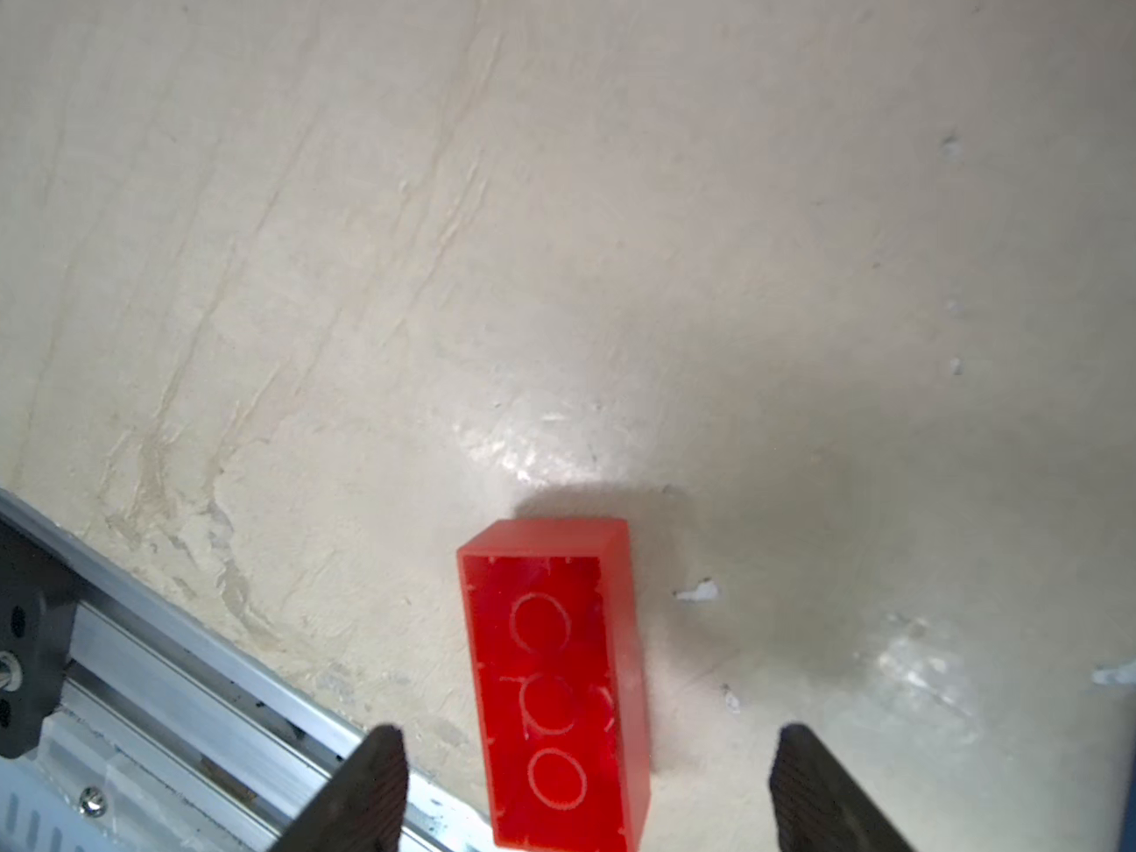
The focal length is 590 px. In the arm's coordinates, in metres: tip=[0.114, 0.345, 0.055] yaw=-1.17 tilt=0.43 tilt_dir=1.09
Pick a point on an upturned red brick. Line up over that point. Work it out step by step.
Upturned red brick: at (555, 642)
Going straight down, the gripper lands at: (629, 684)
Gap right in the picture ≈ -0.015 m
Gap up in the picture ≈ 0.008 m
Picture right, in the arm's axes = (cos(yaw), sin(yaw)) = (cos(-1.17), sin(-1.17)) = (0.390, -0.921)
Picture up, in the arm's axes = (-sin(yaw), cos(yaw)) = (0.921, 0.390)
Move = gap right · picture right + gap up · picture up = -0.015 · (0.390, -0.921) + 0.008 · (0.921, 0.390) = (0.002, 0.017) m
Goal = tip + move = (0.114, 0.345) + (0.002, 0.017) = (0.116, 0.362) m
Distance to move = √(0.002² + 0.017²) = 0.017 m
Lined up before moving (within 0.02 m)? 0.017 < 0.02, so yes
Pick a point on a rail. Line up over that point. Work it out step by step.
Rail: at (194, 684)
Going straight down, the gripper lands at: (629, 684)
Gap right in the picture ≈ -0.143 m
Gap up in the picture ≈ -0.034 m
Picture right, in the arm's axes = (cos(yaw), sin(yaw)) = (cos(-1.17), sin(-1.17)) = (0.390, -0.921)
Picture up, in the arm's axes = (-sin(yaw), cos(yaw)) = (0.921, 0.390)
Move = gap right · picture right + gap up · picture up = -0.143 · (0.390, -0.921) + (-0.034) · (0.921, 0.390) = (-0.087, 0.118) m
Goal = tip + move = (0.114, 0.345) + (-0.087, 0.118) = (0.027, 0.463) m
Distance to move = √((-0.087)² + 0.118²) = 0.147 m
Lined up before moving (within 0.02 m)? 0.147 ≥ 0.02, so no
